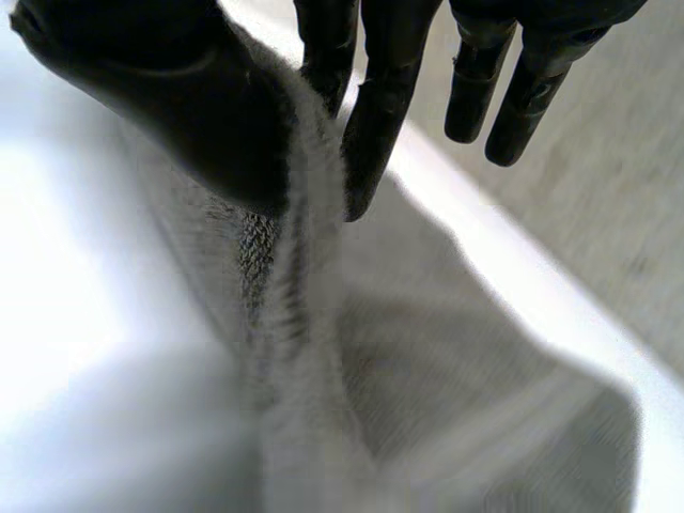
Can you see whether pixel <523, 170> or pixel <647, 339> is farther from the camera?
pixel <523, 170>
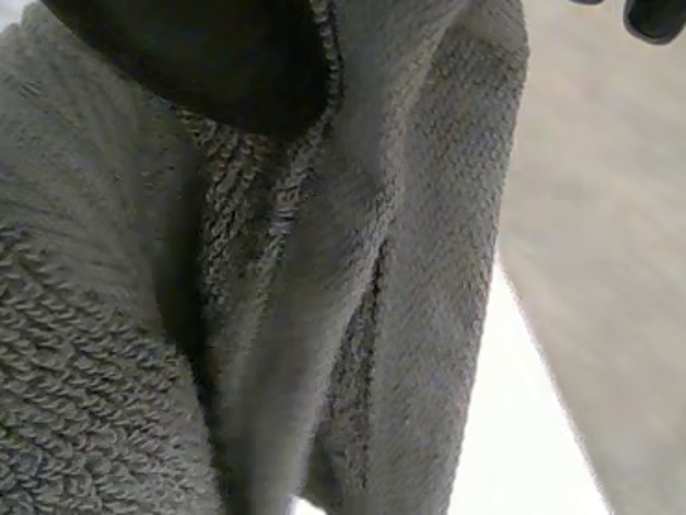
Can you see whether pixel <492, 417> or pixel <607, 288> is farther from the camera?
pixel <607, 288>
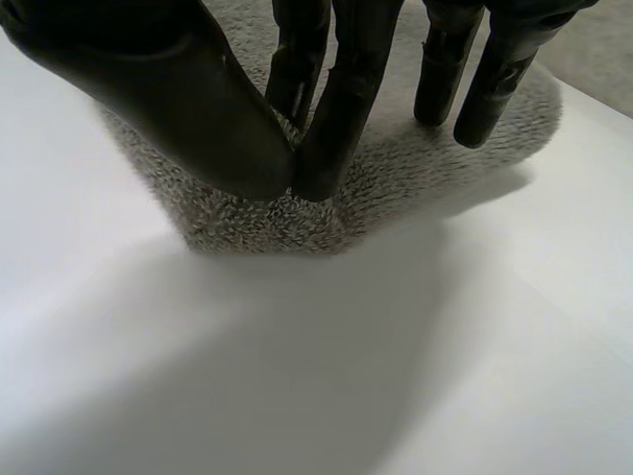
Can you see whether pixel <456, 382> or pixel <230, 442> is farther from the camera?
pixel <456, 382>
